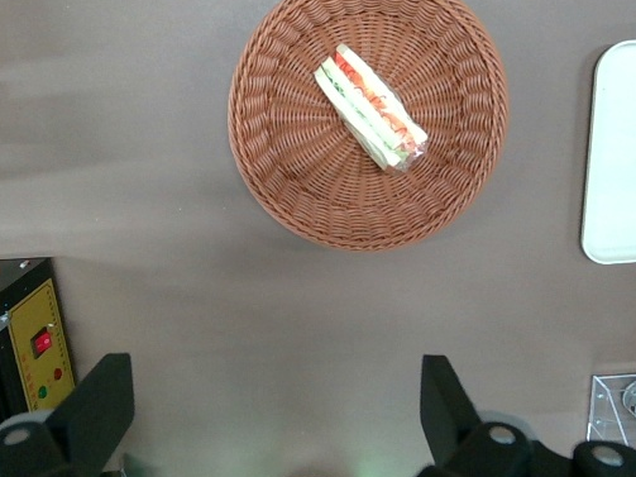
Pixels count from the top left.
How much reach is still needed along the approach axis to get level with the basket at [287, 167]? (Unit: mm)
About 419 millimetres.
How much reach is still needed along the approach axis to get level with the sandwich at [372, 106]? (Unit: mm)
About 333 millimetres.
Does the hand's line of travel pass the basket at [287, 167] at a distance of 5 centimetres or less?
yes
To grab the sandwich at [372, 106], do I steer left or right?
I'd say right.
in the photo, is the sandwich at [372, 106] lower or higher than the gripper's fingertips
The sandwich at [372, 106] is higher in the photo.
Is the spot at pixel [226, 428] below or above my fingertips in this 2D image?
The spot at pixel [226, 428] appears below the fingertips in the 2D image.
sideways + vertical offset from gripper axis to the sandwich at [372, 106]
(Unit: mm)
It's 68 millimetres to the right and 94 millimetres up in the gripper's frame.
